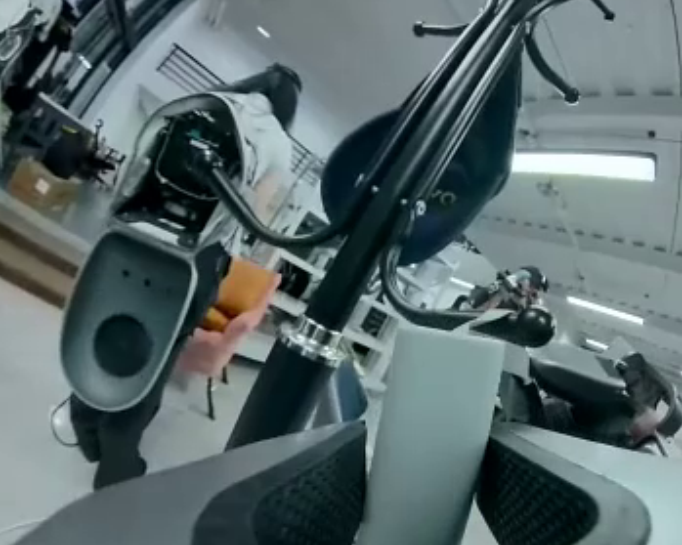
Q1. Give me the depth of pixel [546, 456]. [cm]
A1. 6.1 centimetres

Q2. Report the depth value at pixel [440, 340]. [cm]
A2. 9.3 centimetres

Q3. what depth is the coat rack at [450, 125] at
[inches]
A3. 8.2 inches

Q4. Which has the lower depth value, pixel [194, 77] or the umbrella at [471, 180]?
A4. The umbrella at [471, 180]

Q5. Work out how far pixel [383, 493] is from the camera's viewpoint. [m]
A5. 0.089 metres

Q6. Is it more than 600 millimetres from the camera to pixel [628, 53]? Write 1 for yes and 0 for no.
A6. 1

